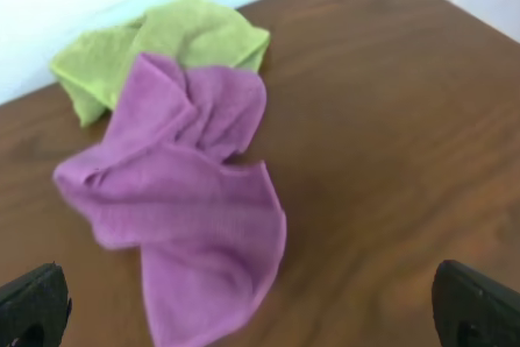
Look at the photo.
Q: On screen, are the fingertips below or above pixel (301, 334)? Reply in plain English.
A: The fingertips appear above pixel (301, 334) in the shot.
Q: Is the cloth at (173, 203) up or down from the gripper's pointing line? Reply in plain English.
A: In the gripper frame, pointing straight at the cloth at (173, 203) requires the gripper to move down.
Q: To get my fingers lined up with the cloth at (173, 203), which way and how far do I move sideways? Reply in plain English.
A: The left/right displacement of the cloth at (173, 203) relative to the tool tip is 4.9 centimeters left.
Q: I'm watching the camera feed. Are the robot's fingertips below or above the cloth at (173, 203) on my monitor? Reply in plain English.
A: The robot's fingertips appear below the cloth at (173, 203) in the image.
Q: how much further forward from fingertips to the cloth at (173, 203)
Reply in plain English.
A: The forward offset of the cloth at (173, 203) from the gripper's fingertips along the gripper's axis is 14.7 centimeters.
